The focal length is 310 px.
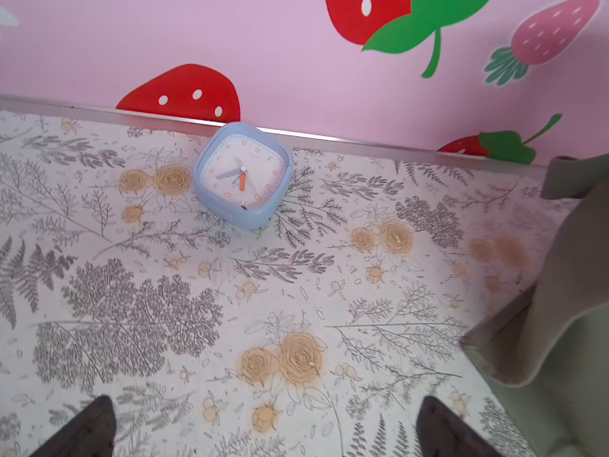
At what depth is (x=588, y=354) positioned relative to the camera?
0.820 feet

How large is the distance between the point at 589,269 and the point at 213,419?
0.299m

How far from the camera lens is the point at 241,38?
0.318m

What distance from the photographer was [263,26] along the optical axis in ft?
1.020

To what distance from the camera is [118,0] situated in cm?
27.7

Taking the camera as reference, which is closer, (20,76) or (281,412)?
(281,412)

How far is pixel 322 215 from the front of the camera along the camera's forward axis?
353 mm

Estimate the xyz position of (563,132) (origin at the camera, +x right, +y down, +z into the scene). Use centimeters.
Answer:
(33.5, -11.7, 44.8)

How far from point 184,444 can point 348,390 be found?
0.142 m

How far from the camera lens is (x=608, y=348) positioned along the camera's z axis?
0.780 feet

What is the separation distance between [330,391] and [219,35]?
342 mm

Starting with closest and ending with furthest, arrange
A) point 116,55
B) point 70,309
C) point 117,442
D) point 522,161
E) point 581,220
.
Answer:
point 117,442 → point 70,309 → point 581,220 → point 116,55 → point 522,161

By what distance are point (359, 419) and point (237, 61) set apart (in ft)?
1.164

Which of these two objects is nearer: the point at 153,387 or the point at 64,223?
the point at 153,387

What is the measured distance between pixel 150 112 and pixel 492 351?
45.4cm

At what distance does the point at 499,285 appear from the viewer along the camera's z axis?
36.7 centimetres

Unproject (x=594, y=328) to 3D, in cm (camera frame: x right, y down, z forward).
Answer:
(20.0, 6.5, 23.9)

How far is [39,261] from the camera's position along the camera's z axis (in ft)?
0.849

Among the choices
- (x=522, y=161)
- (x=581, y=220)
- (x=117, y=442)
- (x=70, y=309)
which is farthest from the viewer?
(x=522, y=161)

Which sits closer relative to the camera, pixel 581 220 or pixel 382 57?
pixel 581 220

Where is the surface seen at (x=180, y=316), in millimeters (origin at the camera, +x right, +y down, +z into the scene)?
(-114, 75, 269)

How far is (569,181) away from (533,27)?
15.9cm

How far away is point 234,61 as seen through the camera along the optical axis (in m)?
0.337
